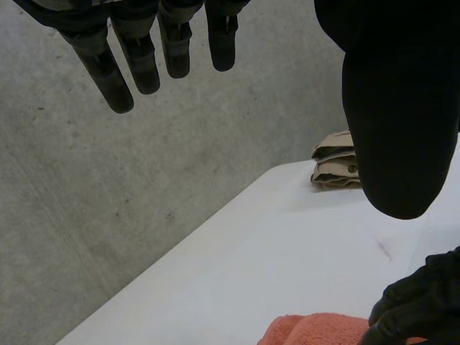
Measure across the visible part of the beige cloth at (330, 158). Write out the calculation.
Actual size ≈ 11.5 cm
Endpoints: (327, 136), (336, 188)
Apparent size = √((336 − 327)² + (188 − 136)²) = 53 px
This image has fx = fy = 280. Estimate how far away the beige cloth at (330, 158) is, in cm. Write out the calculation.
Depth = focal length × actual size ÷ apparent size = 280 × 11.5 ÷ 53 = 60.8 cm
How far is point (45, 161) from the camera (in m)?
0.574
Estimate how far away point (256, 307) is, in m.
0.393
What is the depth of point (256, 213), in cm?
69.9
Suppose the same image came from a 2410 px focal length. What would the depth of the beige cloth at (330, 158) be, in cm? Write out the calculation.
Depth = focal length × actual size ÷ apparent size = 2410 × 11.5 ÷ 53 = 522.9 cm
